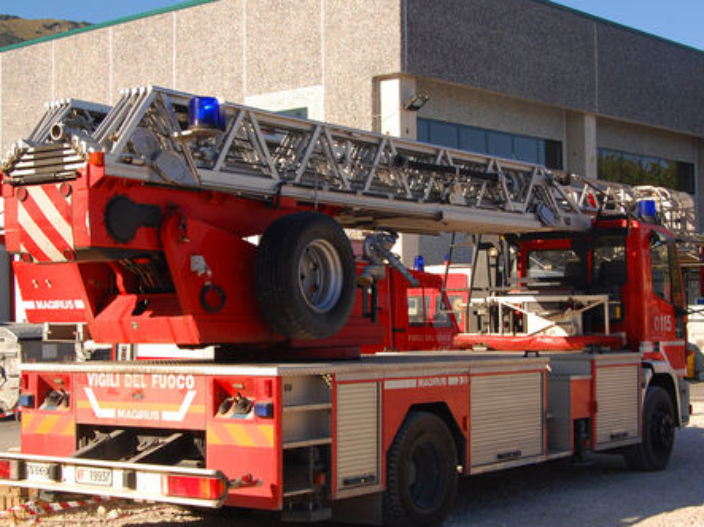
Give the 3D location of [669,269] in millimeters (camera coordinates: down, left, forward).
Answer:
(68, -3898, 13393)

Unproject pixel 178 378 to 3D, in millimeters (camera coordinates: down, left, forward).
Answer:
(875, 1315, 8287)

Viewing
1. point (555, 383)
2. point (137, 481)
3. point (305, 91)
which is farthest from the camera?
point (305, 91)

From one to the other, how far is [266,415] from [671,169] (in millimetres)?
30230

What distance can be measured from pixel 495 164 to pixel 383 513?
449 cm

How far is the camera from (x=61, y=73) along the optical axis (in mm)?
32217

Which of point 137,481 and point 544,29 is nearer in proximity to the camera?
point 137,481

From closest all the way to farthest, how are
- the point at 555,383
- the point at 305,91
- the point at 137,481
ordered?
the point at 137,481 → the point at 555,383 → the point at 305,91

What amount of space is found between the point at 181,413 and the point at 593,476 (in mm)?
5965

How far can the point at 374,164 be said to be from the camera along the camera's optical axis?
997 cm

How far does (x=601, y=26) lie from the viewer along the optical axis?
30.9m

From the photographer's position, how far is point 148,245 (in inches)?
316

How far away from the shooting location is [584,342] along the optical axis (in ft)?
40.7

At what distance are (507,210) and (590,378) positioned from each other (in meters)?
2.00

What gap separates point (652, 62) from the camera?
33136 mm

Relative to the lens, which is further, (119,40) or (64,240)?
(119,40)

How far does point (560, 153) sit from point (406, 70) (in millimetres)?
7622

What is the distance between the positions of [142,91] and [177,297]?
1.59 metres

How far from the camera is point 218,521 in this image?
31.6 ft

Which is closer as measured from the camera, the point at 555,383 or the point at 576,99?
the point at 555,383

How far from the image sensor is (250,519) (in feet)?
31.6

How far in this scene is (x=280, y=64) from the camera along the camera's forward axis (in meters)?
26.9

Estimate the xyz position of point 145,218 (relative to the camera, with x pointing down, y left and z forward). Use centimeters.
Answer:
(-33, 151, 796)
